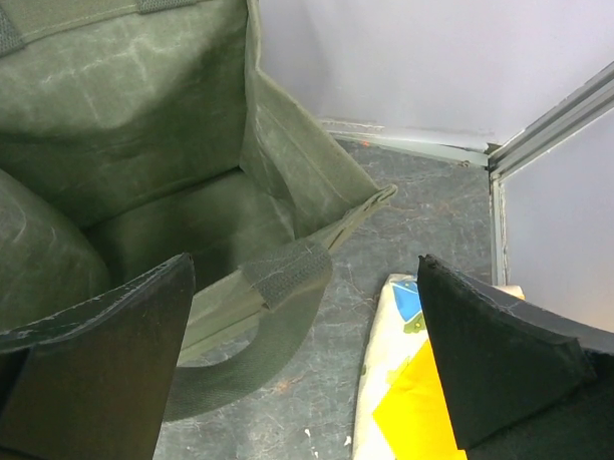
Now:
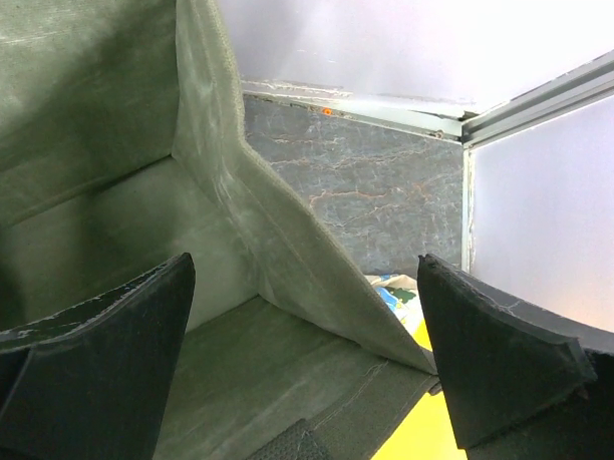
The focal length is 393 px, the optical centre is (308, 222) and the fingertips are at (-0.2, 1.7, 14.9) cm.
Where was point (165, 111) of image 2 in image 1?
[236, 125]
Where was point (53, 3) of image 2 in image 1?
[182, 28]
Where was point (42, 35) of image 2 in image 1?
[173, 47]
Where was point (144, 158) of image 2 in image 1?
[220, 166]
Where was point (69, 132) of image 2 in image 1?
[172, 131]
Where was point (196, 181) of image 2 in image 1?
[256, 188]
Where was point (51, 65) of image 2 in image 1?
[174, 67]
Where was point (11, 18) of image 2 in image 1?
[160, 37]
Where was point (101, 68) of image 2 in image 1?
[200, 76]
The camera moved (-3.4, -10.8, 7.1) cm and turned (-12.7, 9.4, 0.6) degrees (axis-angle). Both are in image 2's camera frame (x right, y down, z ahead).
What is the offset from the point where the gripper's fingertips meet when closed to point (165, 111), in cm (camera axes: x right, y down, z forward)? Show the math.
Same point in image 1: (236, 125)
Lens distortion: small
Without the rotation = (236, 125) rotated by (12.7, -9.4, -0.6) degrees = (155, 19)
Parallax in y = 19 - 111 = -92 px
Pixels from centre = 19 - 222 = -203 px
Depth = (focal length * move down - pixels from centre * move ahead) / parallax = (393 * (-10.8) - (-203) * 7.1) / (-92) = (-4244.4 - (-1441.3)) / (-92) = -2803.1 / (-92) = 30.5 cm
Right of the camera: about -11.2 cm
Down from the camera: about -8.7 cm
Offset = (right, down, depth) - fingertips = (-11.2, -8.7, 30.5) - (-0.2, 1.7, 14.9) = (-11.0, -10.4, 15.6) cm
If I closed now, would that point be between the fingertips? no
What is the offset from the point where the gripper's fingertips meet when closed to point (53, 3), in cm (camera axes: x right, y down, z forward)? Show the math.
Same point in image 1: (182, 28)
Lens distortion: small
Without the rotation = (182, 28) rotated by (12.7, -9.4, -0.6) degrees = (75, -116)
Parallax in y = -116 - 3 = -119 px
Pixels from centre = -116 - 222 = -338 px
Depth = (focal length * move down - pixels from centre * move ahead) / parallax = (393 * (-10.8) - (-338) * 7.1) / (-119) = (-4244.4 - (-2399.8)) / (-119) = -1844.6 / (-119) = 15.5 cm
Right of the camera: about -10.2 cm
Down from the camera: about -8.8 cm
Offset = (right, down, depth) - fingertips = (-10.2, -8.8, 15.5) - (-0.2, 1.7, 14.9) = (-10.0, -10.5, 0.6) cm
If I closed now, would that point be between the fingertips? no
